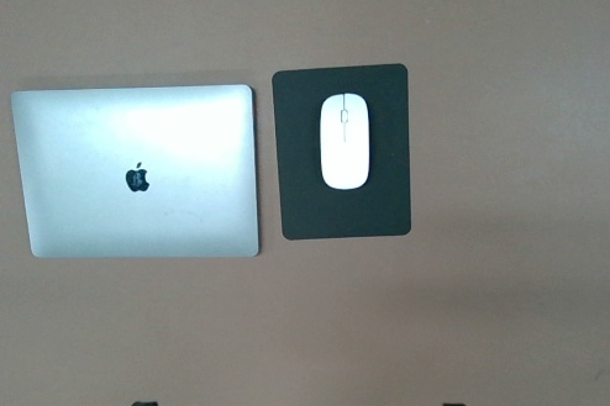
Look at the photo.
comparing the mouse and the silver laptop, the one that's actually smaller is the mouse.
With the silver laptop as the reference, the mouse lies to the right in the picture.
